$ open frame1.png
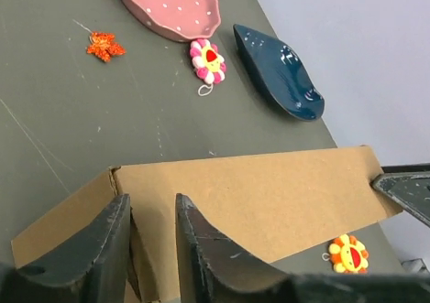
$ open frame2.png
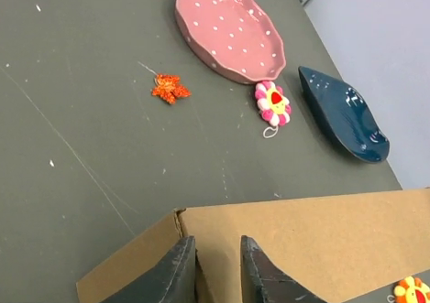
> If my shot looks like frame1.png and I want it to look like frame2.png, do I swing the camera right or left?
Left
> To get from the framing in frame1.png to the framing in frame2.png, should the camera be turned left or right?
Left
